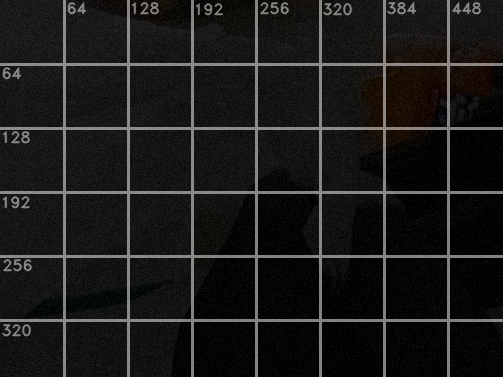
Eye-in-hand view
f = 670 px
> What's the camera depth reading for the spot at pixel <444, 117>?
29.4 cm.
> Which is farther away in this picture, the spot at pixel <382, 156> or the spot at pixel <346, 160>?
The spot at pixel <382, 156>.
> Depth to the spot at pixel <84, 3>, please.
52.0 cm.
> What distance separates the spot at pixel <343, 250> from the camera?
7.0 cm.
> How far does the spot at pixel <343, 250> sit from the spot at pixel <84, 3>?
49.7 cm.
